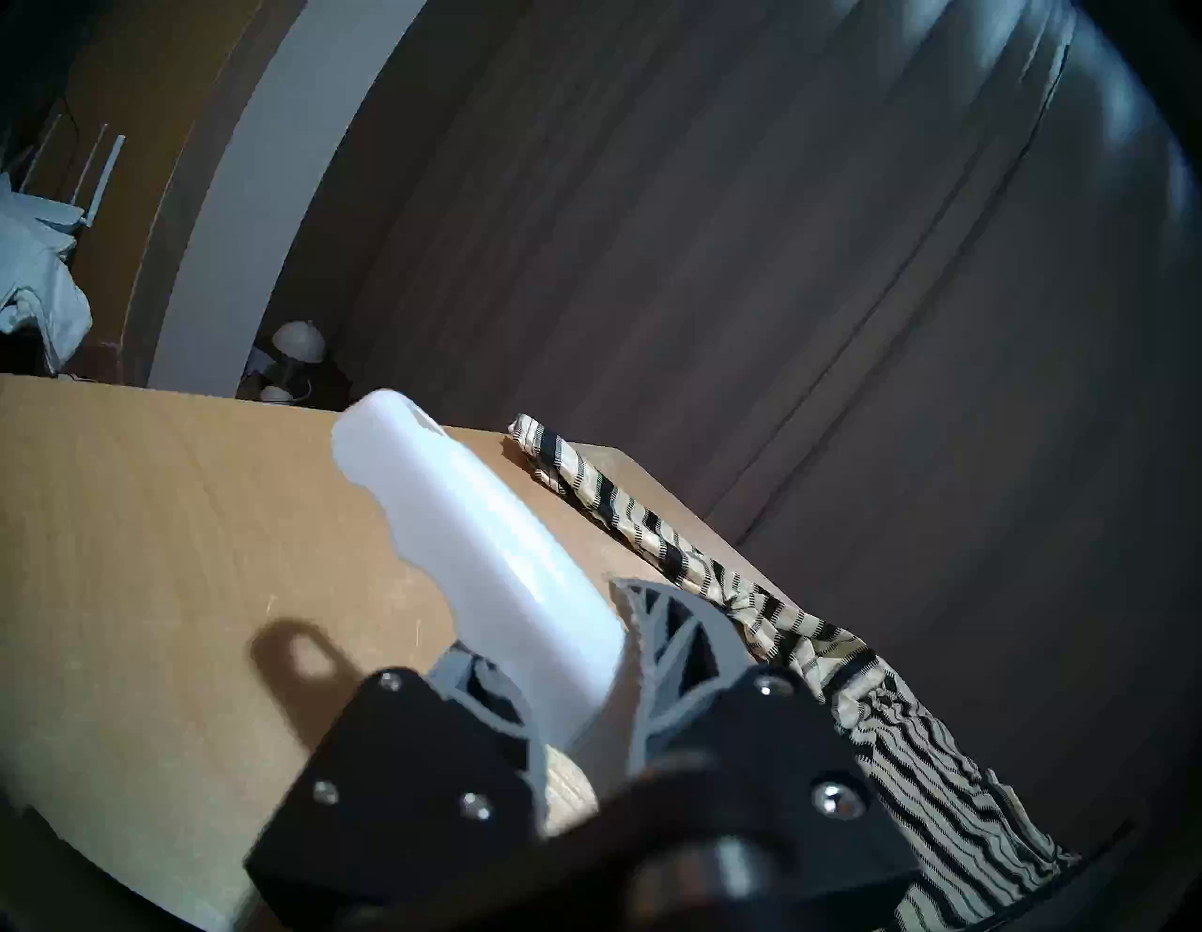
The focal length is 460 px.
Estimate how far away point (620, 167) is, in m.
1.229
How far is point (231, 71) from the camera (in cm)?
72.0
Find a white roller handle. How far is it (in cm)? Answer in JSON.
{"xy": [527, 609], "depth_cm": 8.7}
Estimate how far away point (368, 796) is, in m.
0.054
